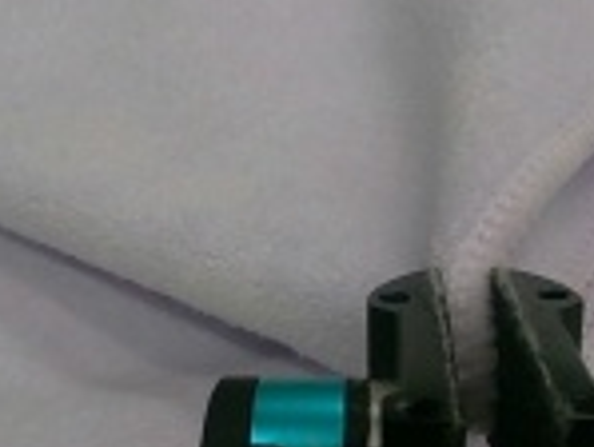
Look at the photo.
If I'm looking through this camera, how far away is the surface at 584,385?

7.5 cm

How far off is the surface at 312,109 from whoever took this picture?

16.9 cm

Need depth of the surface at 101,341 from the camera.

15.4 cm

distance from camera to the surface at 440,17?

17.1 cm

Where along the depth axis is the surface at 536,409, counting from the camera?

7.9 cm

From the camera, how far is the surface at 552,5?

16.1 cm

What is the depth value of the surface at 520,169?

12.1 cm

What is the Euclidean distance between the surface at 552,5 and the surface at 312,109?

4.8 cm

